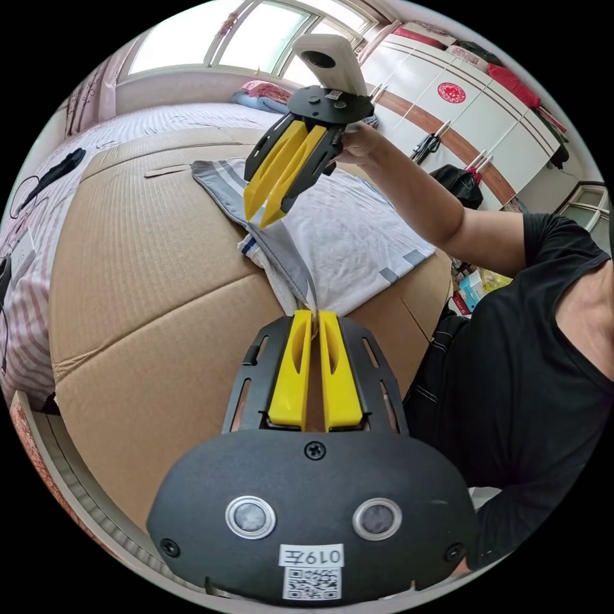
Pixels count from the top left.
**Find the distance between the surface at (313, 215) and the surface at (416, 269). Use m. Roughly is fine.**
Measured point to point, the surface at (313, 215) and the surface at (416, 269) are 0.34 m apart.

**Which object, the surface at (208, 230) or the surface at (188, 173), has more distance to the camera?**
Comparing the surface at (188, 173) and the surface at (208, 230), the more distant object is the surface at (188, 173).

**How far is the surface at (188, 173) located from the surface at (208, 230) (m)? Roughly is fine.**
Straight-line distance, the surface at (188, 173) to the surface at (208, 230): 0.24 m.

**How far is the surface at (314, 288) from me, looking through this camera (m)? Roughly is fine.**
The surface at (314, 288) has a depth from the camera of 0.26 m.

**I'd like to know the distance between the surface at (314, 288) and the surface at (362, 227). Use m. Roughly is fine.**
As the crow flies, the surface at (314, 288) to the surface at (362, 227) is 0.27 m.

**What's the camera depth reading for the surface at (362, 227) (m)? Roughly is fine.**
The surface at (362, 227) sits 0.42 m from the camera.

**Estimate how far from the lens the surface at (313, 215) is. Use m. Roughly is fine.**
The picture puts the surface at (313, 215) at a depth of 0.35 m.

